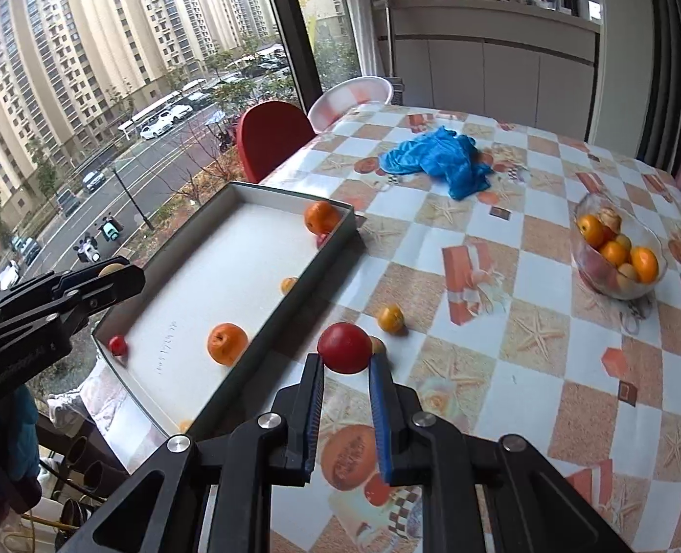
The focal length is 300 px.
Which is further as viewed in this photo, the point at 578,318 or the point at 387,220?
the point at 387,220

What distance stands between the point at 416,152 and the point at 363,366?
0.375m

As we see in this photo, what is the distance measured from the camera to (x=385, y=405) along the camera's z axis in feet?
0.276

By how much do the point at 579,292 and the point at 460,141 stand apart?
10.42 inches

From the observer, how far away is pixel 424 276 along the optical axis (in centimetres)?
27.9

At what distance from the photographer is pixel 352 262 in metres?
0.308

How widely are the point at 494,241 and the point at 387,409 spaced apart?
0.267 meters

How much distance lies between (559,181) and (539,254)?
17.7 cm

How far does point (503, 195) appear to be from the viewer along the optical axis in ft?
1.099

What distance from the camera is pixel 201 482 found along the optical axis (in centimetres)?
6.1

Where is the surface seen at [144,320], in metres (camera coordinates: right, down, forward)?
(-0.237, 0.051, 0.305)

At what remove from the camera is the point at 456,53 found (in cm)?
110.0

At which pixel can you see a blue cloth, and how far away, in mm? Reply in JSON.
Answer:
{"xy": [438, 160], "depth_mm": 363}

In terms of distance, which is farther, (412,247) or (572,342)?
(412,247)

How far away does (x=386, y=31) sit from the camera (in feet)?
3.802

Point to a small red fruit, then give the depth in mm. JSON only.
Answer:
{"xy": [345, 346], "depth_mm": 115}

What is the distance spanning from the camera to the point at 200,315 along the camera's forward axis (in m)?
0.295

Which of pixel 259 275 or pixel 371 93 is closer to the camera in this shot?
pixel 259 275

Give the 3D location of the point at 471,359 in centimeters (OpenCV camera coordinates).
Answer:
(10.4, 6.5, 21.6)
